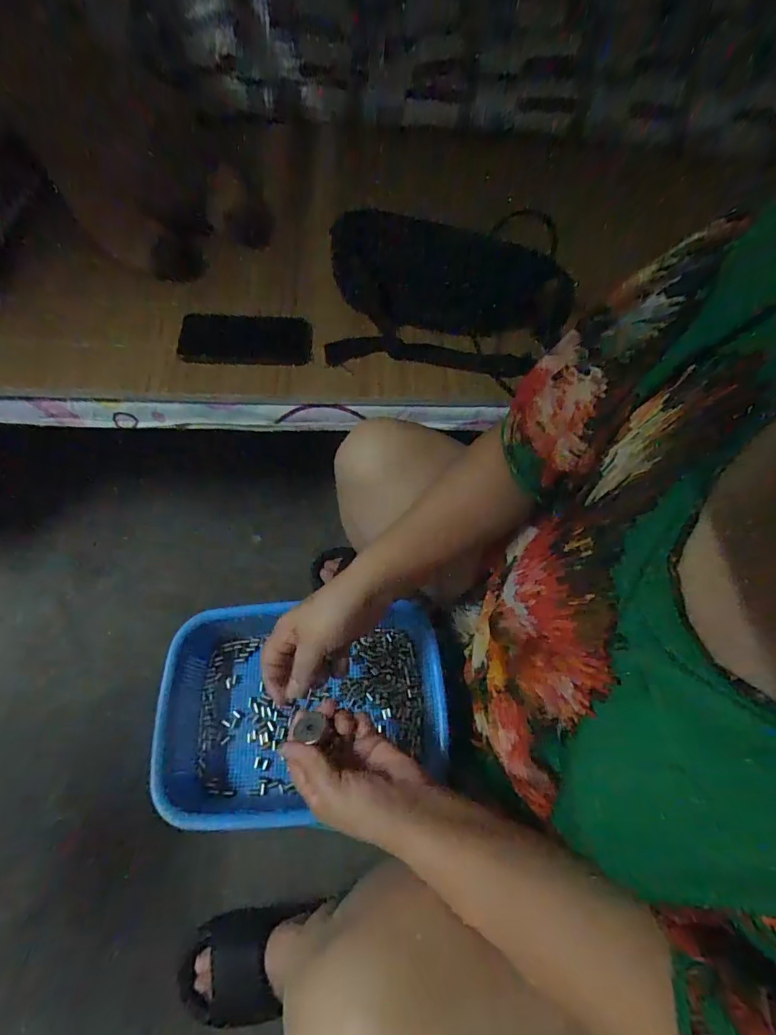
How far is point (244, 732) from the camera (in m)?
0.466
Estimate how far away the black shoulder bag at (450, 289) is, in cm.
54.2
